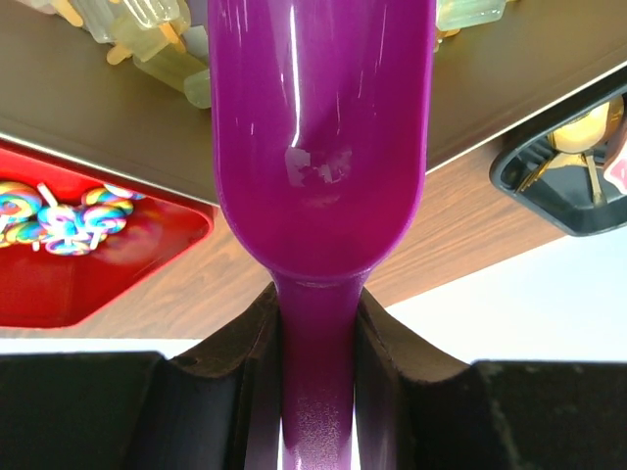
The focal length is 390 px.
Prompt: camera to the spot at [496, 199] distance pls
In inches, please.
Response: It's 12.5 inches away.

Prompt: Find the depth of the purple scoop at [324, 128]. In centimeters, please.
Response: I'd estimate 10.6 centimeters.

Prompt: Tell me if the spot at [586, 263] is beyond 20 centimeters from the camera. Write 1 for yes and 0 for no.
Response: 1

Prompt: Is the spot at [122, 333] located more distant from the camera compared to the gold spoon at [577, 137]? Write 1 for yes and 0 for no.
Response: 1

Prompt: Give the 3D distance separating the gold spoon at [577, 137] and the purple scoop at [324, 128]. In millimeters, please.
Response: Close to 203 millimeters.

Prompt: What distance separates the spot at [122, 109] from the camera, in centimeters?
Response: It's about 13.2 centimeters away.

